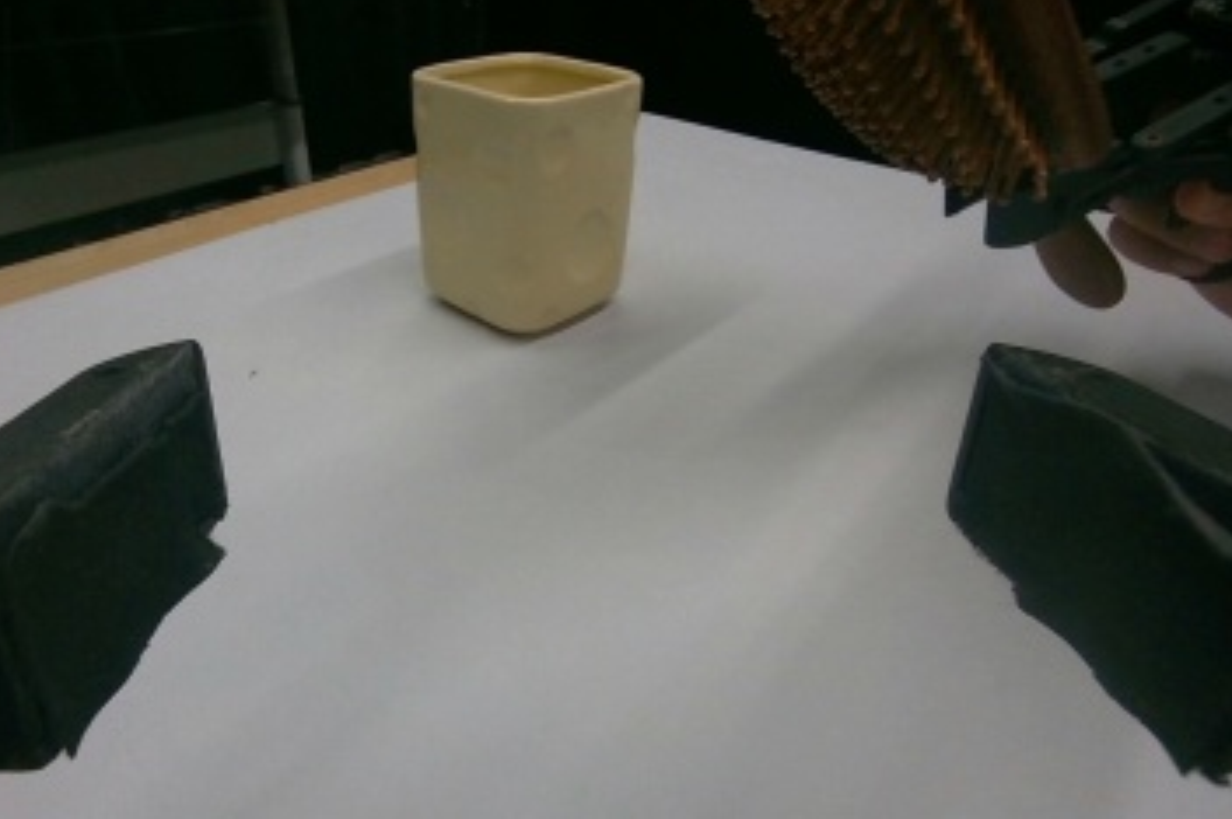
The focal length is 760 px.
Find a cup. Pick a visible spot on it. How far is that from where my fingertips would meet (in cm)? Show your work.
Where the fingertips would meet: at (599, 412), depth ≈ 11.2 cm
Cup: at (523, 117), depth ≈ 29.8 cm
Ahead = object depth - fingertip depth = 29.8 - 11.2 = 18.6 cm
Right of the fingertips ≈ -1.3 cm
Down from the fingertips ≈ -11.3 cm
Total distance = sqrt(ahead^2 + right^2 + down^2) = sqrt(18.6^2 + (-1.3)^2 + (-11.3)^2) = 21.8 cm
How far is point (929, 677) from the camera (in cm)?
21.2
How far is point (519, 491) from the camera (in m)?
0.274
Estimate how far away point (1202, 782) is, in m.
0.190
